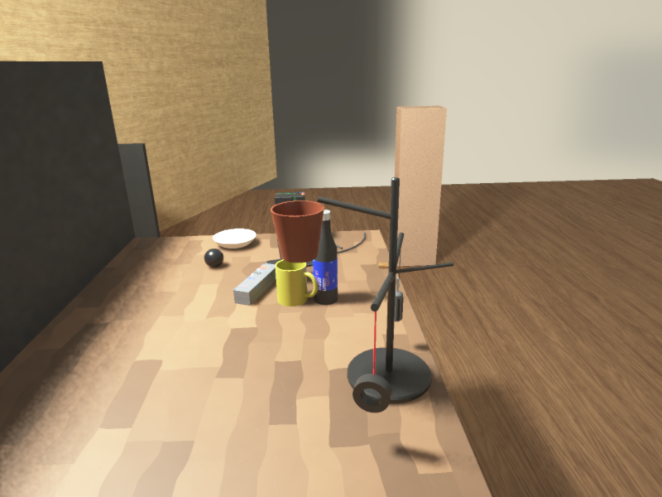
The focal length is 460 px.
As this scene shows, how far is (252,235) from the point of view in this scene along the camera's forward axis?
5.079 feet

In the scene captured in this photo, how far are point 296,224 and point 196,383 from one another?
37.7 cm

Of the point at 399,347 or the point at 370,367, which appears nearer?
the point at 370,367

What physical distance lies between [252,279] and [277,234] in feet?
1.479

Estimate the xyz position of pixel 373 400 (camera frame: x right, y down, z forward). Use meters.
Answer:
(0.065, 0.230, 0.702)

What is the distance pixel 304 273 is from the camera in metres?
1.120

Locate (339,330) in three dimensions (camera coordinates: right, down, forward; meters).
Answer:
(0.019, 0.183, 1.032)

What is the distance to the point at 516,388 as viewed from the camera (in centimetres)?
227.0

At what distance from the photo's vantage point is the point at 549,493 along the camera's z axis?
172.3cm

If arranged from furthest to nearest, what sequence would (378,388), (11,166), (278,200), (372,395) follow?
(278,200) > (11,166) > (372,395) > (378,388)

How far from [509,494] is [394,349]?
1183 millimetres

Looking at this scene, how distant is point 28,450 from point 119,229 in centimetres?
88.1

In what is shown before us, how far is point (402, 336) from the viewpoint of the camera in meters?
1.006

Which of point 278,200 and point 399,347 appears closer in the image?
point 399,347

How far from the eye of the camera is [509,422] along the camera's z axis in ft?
6.771

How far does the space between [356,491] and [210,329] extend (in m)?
0.530

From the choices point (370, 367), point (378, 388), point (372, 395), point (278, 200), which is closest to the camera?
point (378, 388)

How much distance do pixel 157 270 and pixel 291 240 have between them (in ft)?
2.452

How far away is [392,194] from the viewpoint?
742 millimetres

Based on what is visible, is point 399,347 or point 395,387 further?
point 399,347

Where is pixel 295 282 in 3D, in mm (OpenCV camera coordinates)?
(-85, 81, 1116)

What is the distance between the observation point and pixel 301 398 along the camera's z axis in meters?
0.826

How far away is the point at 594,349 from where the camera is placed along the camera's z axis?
2.559 m
